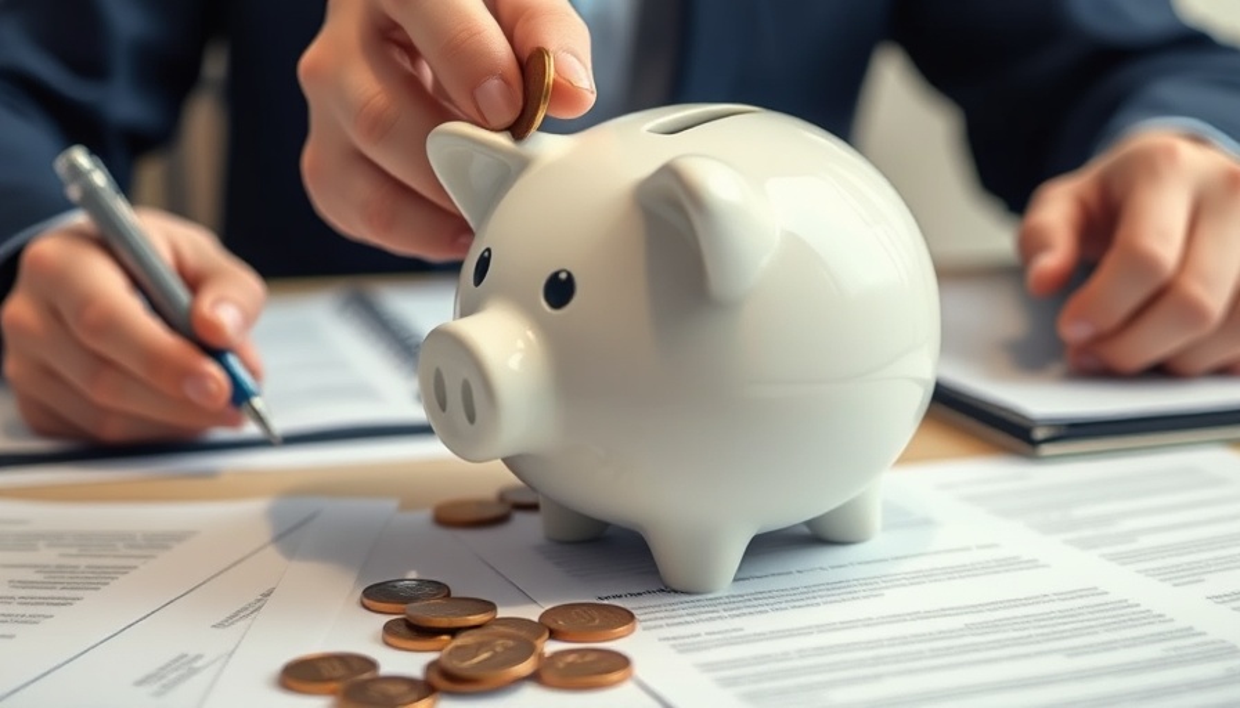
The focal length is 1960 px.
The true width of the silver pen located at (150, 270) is 0.01 m.
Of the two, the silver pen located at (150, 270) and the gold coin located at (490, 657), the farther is the silver pen.
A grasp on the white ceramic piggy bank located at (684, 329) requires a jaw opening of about 0.11 m.
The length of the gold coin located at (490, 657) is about 0.02 m.
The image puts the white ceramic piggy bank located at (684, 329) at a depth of 0.46 m.
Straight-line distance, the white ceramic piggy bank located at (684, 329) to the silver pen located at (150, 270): 0.24 m.
